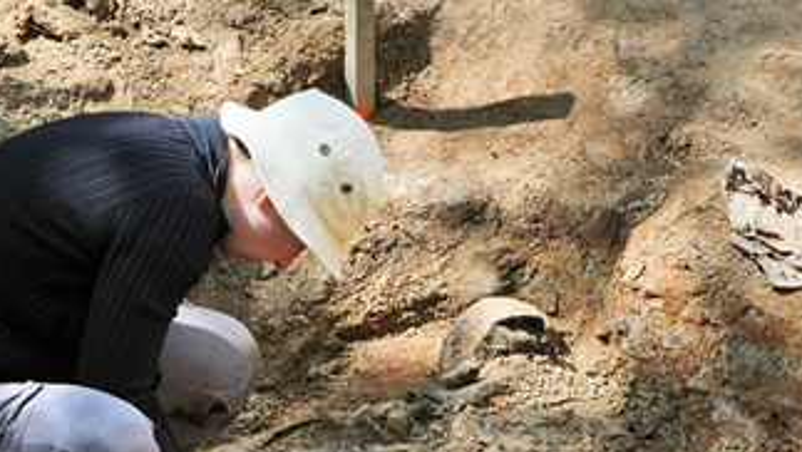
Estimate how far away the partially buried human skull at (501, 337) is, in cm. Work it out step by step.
Opposite edges: (437, 378), (562, 339)
Real size ≈ 34.3 cm
Apparent size = √((562 − 437)² + (378 − 339)²) = 131 px
Focal length ≈ 1820 px
Depth = focal length × real size / apparent size = 1820 × 34.3 / 131 = 476.5 cm
